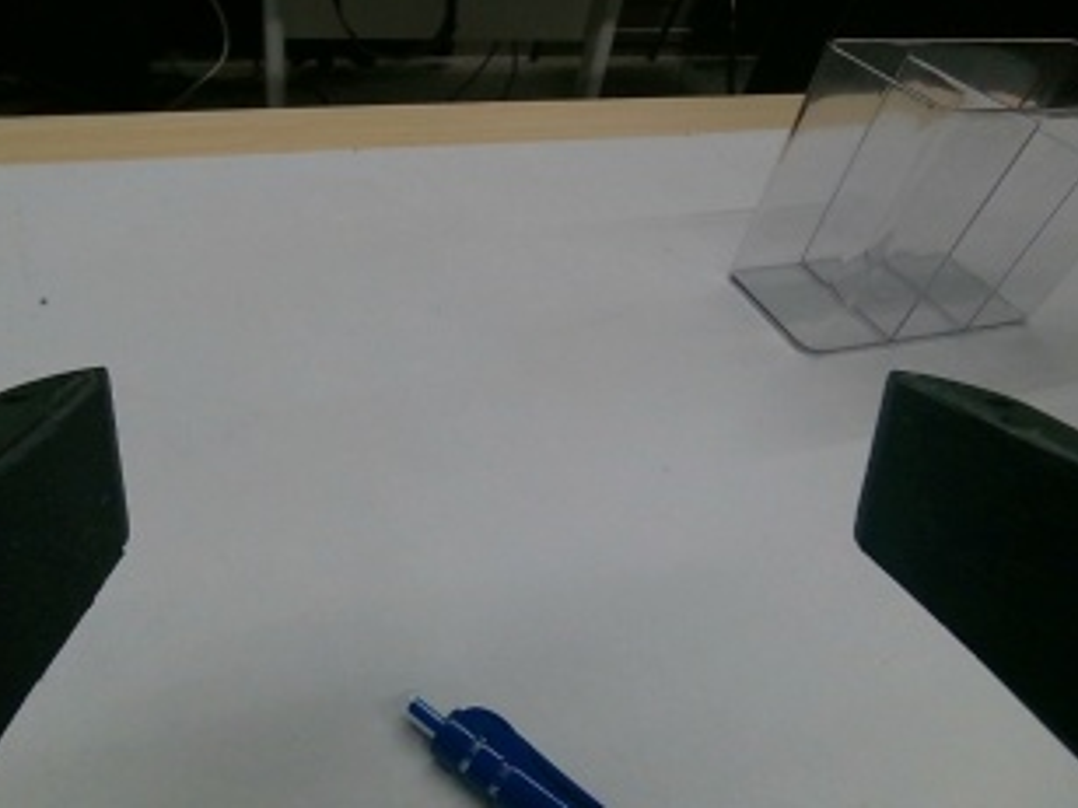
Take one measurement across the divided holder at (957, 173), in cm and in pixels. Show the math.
Actual size ~ 16.0 cm
Edge pixels: (788, 337), (1054, 40)
Size in pixels = sqrt((1054 - 788)**2 + (337 - 40)**2) = 399 px
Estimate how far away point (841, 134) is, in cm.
28.6
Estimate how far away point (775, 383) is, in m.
0.29
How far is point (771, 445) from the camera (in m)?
0.27
